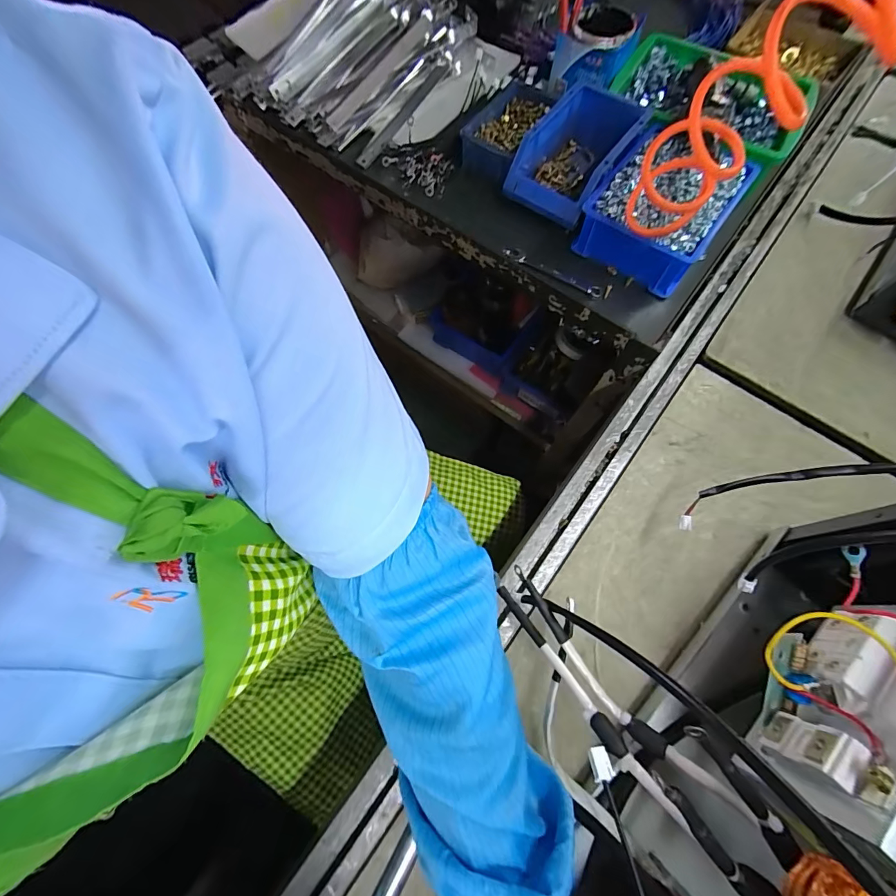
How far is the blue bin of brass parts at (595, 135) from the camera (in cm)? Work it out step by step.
Endpoints: (610, 92), (529, 209)
True size ≈ 19.4 cm
Size in the image = √((610 - 529)² + (209 - 92)²) = 142 px
Focal length ≈ 400 px
Depth = focal length × true size / size in the image = 400 × 19.4 / 142 = 54.6 cm
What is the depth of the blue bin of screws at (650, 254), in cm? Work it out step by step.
Endpoints: (750, 165), (661, 299)
True size ≈ 20.5 cm
Size in the image = √((750 - 661)² + (299 - 165)²) = 161 px
Depth = focal length × true size / size in the image = 400 × 20.5 / 161 = 50.9 cm
